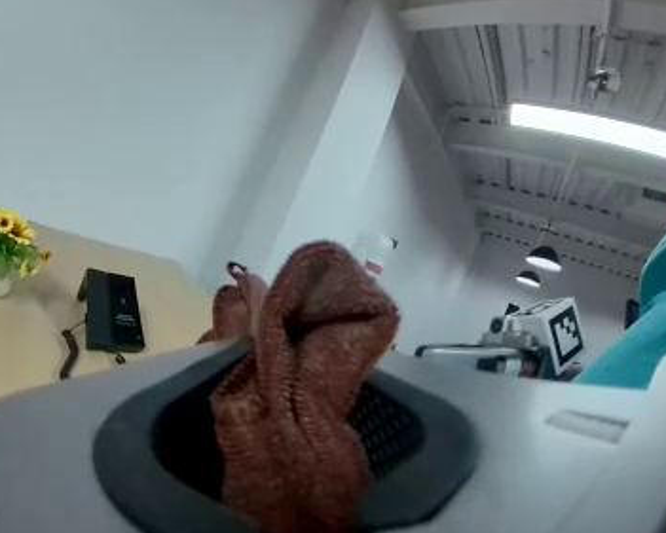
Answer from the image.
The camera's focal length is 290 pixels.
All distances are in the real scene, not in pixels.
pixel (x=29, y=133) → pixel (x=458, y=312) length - 577.8 cm
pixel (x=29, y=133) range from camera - 51.8 cm
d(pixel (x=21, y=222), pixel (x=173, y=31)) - 89.8 cm
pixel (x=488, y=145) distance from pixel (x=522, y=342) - 308.7 cm
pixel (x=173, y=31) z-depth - 72.0 cm
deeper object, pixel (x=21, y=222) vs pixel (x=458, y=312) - Pixel (x=458, y=312)
